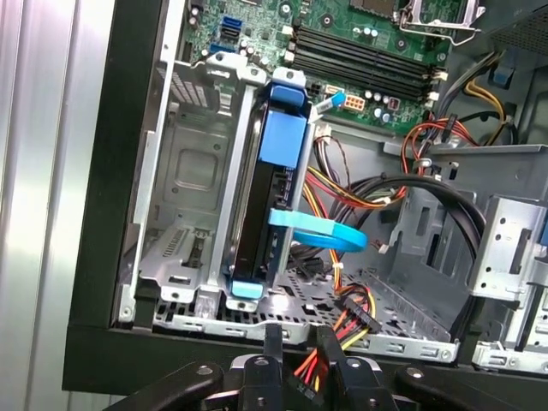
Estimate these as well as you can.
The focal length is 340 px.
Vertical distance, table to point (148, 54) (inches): 7
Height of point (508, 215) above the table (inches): 6
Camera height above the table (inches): 13
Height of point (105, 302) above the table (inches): 7
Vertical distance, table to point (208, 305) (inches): 6
